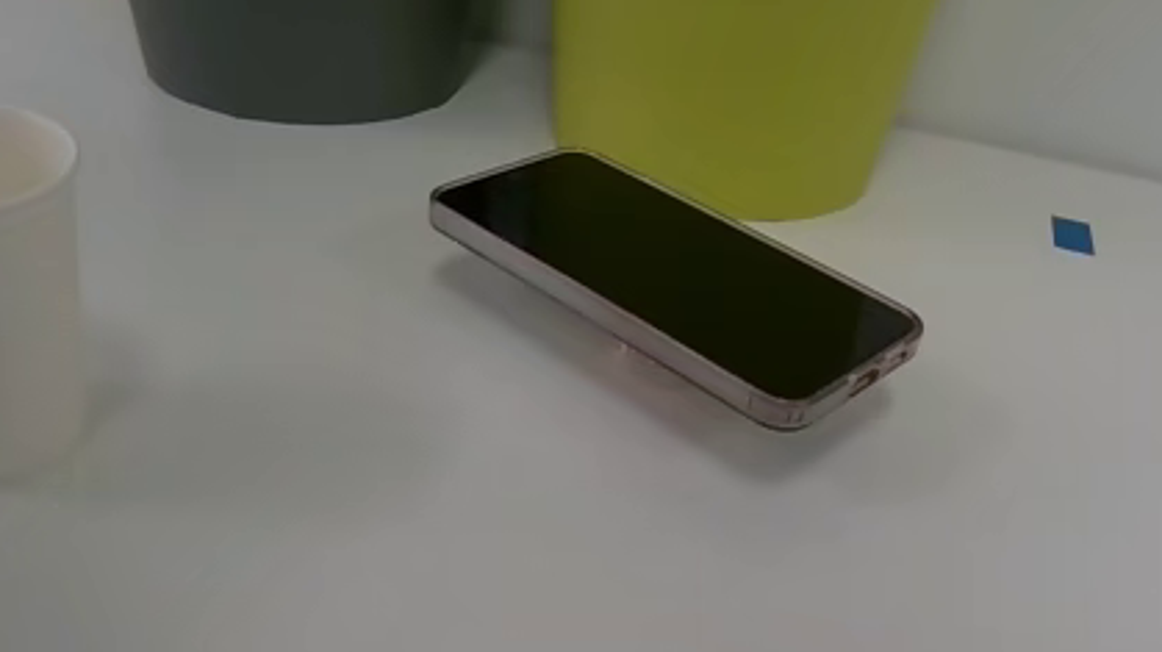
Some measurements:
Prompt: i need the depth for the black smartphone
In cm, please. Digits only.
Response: 33.5

